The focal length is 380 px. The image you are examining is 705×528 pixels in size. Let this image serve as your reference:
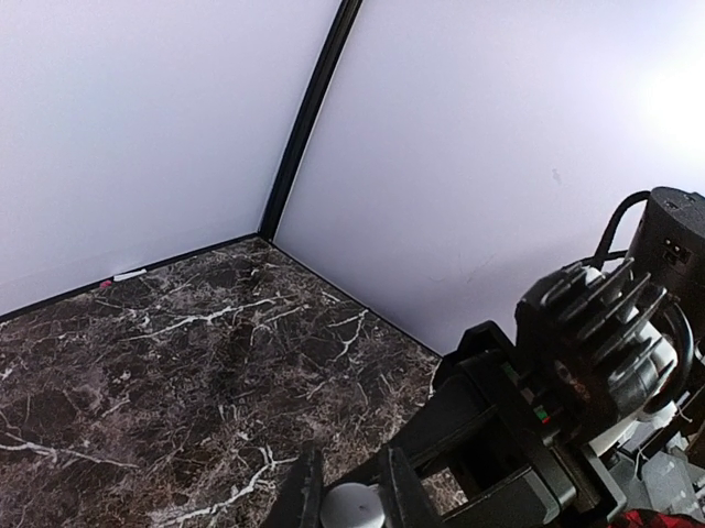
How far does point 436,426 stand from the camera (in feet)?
0.411

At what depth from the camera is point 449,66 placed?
61.3 cm

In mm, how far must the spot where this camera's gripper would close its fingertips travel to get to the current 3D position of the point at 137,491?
335

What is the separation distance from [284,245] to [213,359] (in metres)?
0.460

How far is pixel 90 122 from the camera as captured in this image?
1.301 feet

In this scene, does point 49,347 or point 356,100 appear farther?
point 356,100

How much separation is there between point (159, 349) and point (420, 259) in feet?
1.657

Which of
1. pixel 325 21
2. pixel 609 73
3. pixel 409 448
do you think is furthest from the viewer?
pixel 325 21

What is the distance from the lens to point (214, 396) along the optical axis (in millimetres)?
436

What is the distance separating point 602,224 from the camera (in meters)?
0.547

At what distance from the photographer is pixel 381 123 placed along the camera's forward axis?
0.713 m

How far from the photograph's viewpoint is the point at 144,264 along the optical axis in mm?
620

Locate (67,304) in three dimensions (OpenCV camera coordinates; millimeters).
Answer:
(-400, 56, 446)

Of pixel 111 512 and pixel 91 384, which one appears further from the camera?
pixel 91 384

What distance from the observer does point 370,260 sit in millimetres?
801

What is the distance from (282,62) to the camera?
63.8 cm

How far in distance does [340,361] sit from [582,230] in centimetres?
47.1

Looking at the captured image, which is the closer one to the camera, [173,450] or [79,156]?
[173,450]

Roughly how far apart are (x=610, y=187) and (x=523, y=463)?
609 millimetres

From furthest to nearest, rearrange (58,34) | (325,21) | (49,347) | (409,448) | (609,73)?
(325,21) → (609,73) → (49,347) → (58,34) → (409,448)

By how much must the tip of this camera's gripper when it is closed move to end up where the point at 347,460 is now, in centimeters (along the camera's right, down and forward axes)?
(0.2, 18.7, 33.5)

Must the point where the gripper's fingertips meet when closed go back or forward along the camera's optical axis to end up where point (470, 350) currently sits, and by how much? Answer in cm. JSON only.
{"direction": "forward", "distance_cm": 6.1}

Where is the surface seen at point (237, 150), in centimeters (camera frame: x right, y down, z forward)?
(-20.2, -22.1, 68.0)

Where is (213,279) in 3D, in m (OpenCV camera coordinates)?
(-0.228, 0.025, 0.636)

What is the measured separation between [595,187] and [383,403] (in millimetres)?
503

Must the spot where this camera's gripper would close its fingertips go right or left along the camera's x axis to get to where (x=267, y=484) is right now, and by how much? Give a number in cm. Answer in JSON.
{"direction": "left", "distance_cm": 8.6}

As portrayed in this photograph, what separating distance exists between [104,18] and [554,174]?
2.349ft
